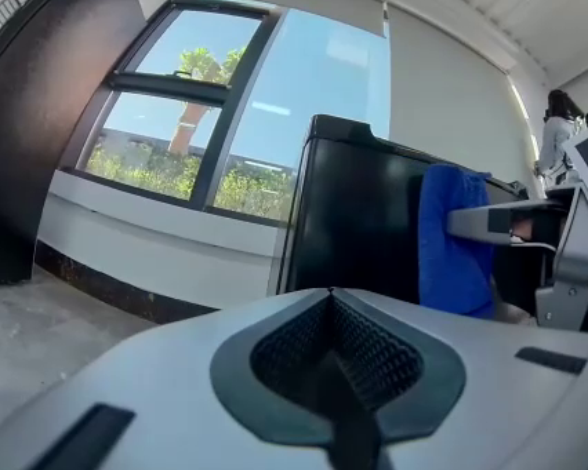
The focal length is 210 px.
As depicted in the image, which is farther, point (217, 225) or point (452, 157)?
point (452, 157)

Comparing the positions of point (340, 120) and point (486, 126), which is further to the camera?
point (486, 126)

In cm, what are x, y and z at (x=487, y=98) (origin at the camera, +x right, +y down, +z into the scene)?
(174.5, -116.5, 111.7)

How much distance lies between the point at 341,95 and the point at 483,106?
53.73 inches

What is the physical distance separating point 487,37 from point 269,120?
254.3 centimetres

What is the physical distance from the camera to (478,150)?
3.544ft

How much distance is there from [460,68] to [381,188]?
7.021 feet

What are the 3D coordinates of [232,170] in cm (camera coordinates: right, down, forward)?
(-30.6, -30.6, 97.9)

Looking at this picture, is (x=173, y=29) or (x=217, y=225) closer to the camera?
(x=217, y=225)

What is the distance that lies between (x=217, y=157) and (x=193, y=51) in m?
0.86

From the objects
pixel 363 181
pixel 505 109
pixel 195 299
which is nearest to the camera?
pixel 363 181

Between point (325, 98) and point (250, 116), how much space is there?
448 mm

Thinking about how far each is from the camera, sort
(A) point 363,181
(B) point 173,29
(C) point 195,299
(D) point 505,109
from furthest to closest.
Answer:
(D) point 505,109 → (B) point 173,29 → (C) point 195,299 → (A) point 363,181

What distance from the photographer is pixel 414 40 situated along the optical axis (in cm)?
104.1

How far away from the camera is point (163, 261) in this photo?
65.0 cm

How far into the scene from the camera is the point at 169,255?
65.1 centimetres

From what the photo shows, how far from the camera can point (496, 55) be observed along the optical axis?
3.494 ft

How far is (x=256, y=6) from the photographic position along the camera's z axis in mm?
946

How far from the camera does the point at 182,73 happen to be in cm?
97.7

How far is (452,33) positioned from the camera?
108.0cm

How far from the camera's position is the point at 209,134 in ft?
3.31

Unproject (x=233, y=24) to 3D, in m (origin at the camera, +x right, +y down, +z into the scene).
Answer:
(-0.502, -1.440, 1.004)

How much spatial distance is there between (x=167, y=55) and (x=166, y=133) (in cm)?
60.0
